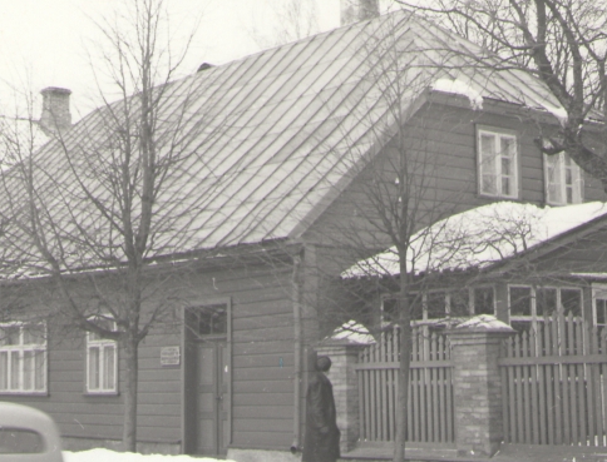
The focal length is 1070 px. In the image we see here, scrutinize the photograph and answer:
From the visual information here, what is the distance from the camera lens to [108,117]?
17.0m

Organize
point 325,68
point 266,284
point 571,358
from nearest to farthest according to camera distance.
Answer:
point 571,358
point 266,284
point 325,68

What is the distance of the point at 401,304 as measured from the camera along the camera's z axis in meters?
13.0

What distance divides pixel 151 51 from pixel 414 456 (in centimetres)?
672

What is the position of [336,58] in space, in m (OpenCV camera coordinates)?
(0.63, -3.29, 20.36)

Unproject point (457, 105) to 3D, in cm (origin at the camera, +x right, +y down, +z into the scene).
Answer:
(263, -215, 1830)

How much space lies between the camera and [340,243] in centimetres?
1388

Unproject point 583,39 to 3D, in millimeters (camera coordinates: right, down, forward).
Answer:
(3296, -2256, 12545)

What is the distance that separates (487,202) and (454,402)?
6218mm

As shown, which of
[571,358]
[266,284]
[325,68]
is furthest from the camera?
[325,68]

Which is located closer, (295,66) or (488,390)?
(488,390)

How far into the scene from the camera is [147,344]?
63.9ft

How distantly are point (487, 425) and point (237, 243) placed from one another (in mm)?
5397

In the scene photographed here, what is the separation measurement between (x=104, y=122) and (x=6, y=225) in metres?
3.53

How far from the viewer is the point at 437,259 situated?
13575 mm

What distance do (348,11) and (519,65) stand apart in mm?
10974

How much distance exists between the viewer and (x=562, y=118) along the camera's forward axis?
540 inches

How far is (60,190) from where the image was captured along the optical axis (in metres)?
16.7

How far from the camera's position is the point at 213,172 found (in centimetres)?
1936

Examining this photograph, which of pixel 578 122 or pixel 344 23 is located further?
pixel 344 23

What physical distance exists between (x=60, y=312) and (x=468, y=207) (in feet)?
24.0

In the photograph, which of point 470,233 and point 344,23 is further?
point 344,23

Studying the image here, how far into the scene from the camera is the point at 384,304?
16640 mm
